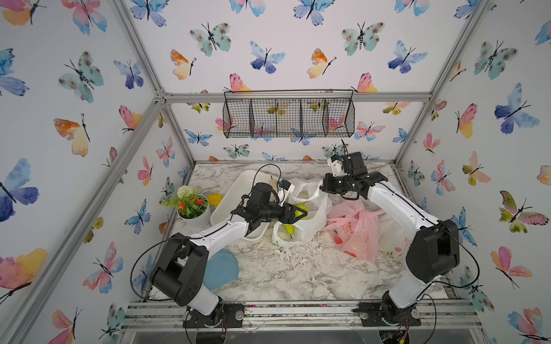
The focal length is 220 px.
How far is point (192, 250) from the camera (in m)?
0.47
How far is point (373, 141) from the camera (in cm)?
117.0
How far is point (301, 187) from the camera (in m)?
0.85
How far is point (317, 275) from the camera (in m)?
0.84
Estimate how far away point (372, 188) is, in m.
0.60
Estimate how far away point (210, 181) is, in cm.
115.2
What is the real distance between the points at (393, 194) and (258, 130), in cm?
75.3
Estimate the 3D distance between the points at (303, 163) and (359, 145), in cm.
32.2
